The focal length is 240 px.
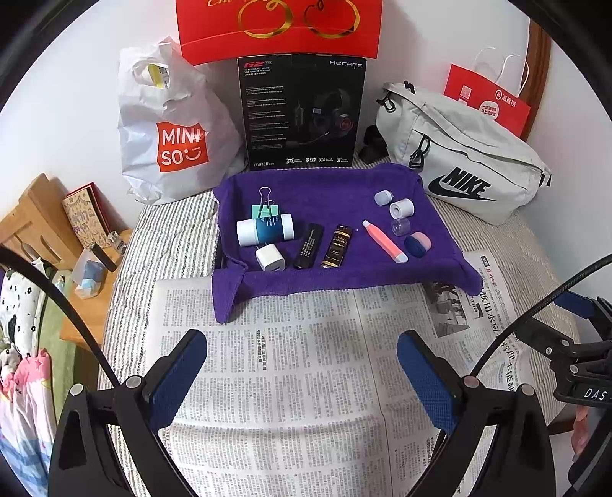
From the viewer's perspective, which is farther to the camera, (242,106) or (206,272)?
(242,106)

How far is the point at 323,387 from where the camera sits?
0.223m

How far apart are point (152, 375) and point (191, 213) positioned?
36.6 cm

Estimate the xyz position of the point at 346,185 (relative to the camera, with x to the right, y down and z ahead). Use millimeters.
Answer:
(77, -140, 390)

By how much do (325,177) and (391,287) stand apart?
21.6cm

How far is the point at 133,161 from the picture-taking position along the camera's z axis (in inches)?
11.88

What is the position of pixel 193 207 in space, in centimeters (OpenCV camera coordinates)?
(-19.6, -10.4, 38.3)

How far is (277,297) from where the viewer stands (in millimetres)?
287

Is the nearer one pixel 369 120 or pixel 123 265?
pixel 123 265

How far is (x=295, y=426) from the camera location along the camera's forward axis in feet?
0.643

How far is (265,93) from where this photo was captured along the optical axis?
1.012 ft

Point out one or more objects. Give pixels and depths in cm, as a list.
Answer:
- black box (302, 110): 34.3 cm
- purple towel (328, 187): 39.0 cm
- white-and-teal bottle (264, 229): 30.2 cm
- striped bed (126, 275): 30.1 cm
- pink pen (384, 241): 31.8 cm
- white plug (270, 258): 28.4 cm

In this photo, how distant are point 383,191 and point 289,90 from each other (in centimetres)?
23.5

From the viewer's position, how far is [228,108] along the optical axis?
1.098 ft

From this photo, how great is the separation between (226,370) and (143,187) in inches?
14.10

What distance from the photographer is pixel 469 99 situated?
11.91 inches

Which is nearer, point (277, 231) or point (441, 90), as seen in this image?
point (277, 231)

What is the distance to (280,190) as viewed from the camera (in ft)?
1.258
